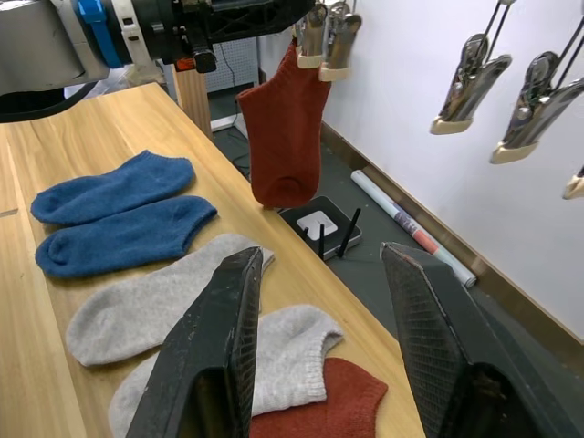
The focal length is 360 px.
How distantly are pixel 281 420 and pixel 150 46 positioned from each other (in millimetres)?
294

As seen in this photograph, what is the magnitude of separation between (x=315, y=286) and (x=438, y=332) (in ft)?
1.086

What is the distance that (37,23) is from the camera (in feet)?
0.668

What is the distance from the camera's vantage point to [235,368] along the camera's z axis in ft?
0.205

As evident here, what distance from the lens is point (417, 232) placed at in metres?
1.332

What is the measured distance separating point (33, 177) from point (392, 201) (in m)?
1.195

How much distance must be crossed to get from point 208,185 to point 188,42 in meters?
0.276

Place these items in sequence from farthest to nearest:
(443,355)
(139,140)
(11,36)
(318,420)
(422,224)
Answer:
(422,224) → (139,140) → (318,420) → (11,36) → (443,355)

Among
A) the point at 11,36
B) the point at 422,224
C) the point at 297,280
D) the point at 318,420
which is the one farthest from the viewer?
the point at 422,224

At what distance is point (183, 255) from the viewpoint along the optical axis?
0.416 metres

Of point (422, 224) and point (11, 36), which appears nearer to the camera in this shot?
point (11, 36)

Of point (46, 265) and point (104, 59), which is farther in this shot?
point (46, 265)

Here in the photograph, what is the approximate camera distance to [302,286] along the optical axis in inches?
15.45

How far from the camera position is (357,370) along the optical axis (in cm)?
31.6

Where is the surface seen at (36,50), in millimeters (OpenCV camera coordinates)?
(-154, -100, 211)

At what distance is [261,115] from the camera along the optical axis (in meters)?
0.360

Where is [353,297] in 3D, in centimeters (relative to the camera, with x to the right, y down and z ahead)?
(6.4, 8.6, 38.2)

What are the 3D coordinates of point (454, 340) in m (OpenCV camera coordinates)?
(0.027, 0.021, 0.061)

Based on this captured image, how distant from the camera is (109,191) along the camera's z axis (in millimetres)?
462

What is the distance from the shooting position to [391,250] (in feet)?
0.319

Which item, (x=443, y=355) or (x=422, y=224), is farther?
(x=422, y=224)

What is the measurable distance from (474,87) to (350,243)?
112.6 centimetres

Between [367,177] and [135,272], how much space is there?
1250 millimetres
